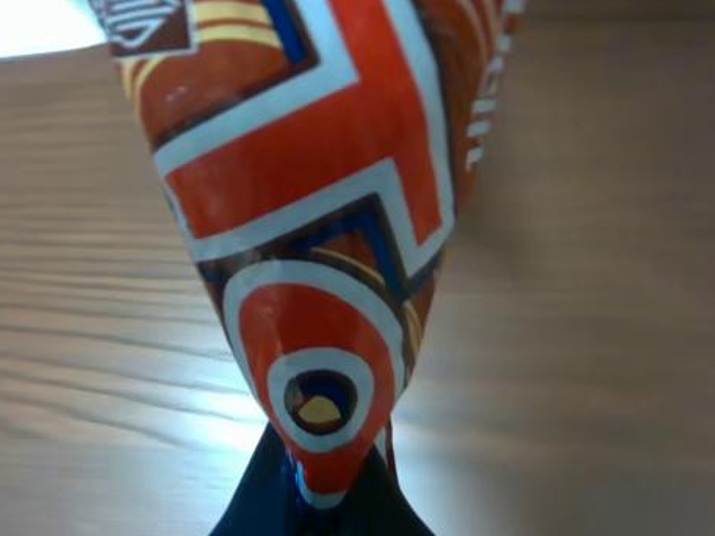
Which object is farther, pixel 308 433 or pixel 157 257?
pixel 157 257

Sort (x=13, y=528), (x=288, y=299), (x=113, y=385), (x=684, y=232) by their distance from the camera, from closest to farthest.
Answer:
(x=288, y=299), (x=684, y=232), (x=113, y=385), (x=13, y=528)

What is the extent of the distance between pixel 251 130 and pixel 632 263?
20.6 centimetres

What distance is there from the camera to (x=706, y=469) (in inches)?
9.44

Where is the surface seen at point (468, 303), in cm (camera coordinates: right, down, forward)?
(4.7, 1.5, 22.3)

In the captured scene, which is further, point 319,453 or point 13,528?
point 13,528

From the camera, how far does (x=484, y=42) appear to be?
0.06 meters

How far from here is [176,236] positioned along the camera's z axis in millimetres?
219

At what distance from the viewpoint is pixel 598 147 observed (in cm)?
20.6

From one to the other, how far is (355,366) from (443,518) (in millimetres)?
223

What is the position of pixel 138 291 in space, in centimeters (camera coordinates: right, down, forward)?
(-10.2, 1.1, 22.6)

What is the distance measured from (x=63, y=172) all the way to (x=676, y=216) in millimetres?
257

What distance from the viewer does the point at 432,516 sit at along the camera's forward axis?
0.25m

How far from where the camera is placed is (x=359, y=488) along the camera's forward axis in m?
0.06

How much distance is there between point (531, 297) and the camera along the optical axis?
0.22m

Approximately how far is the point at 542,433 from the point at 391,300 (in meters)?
0.20

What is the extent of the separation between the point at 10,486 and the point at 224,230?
0.29 metres

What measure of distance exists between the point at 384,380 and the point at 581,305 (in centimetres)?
18.2

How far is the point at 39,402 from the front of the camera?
0.24 m

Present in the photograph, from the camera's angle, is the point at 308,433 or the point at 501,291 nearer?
the point at 308,433

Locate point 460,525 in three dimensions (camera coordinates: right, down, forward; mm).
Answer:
(49, 125, 251)

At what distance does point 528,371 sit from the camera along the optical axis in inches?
9.07

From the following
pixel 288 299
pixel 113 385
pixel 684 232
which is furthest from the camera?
pixel 113 385
